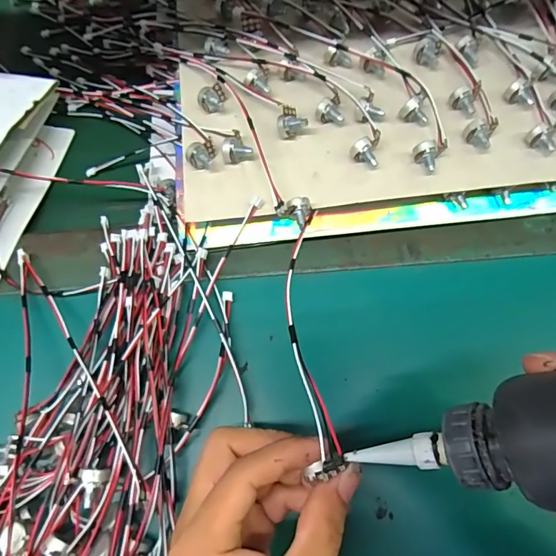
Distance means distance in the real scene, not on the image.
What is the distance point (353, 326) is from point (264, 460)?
134mm

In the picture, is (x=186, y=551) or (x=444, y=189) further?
(x=444, y=189)

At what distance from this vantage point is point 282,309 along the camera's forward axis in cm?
30.7

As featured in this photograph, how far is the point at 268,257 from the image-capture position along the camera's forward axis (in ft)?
1.04

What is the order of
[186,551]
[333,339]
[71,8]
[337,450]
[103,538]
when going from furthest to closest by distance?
[71,8] > [333,339] > [103,538] > [337,450] > [186,551]

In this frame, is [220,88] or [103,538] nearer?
[103,538]

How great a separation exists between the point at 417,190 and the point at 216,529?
23.7cm

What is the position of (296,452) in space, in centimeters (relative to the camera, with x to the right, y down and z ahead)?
(0.8, 7.9, 19.4)

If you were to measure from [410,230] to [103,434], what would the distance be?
9.89 inches

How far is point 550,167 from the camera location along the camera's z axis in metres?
0.30

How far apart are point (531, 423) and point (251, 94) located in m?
0.28

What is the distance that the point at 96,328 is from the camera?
11.27 inches

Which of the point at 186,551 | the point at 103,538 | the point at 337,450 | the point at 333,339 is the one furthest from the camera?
the point at 333,339

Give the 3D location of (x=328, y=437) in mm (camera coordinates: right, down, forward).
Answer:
(23, 74, 198)

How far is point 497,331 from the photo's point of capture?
0.31 m

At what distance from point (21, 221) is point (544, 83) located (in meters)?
0.41

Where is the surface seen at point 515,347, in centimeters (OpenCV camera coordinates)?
(17.0, 5.0, 30.8)

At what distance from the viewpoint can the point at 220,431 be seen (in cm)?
21.6

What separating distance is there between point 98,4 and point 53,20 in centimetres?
4.6

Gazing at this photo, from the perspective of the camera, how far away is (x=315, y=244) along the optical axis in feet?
1.04

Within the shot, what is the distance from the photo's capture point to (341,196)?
0.30 m

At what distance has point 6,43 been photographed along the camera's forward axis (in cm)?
41.1

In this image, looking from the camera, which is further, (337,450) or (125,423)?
(125,423)
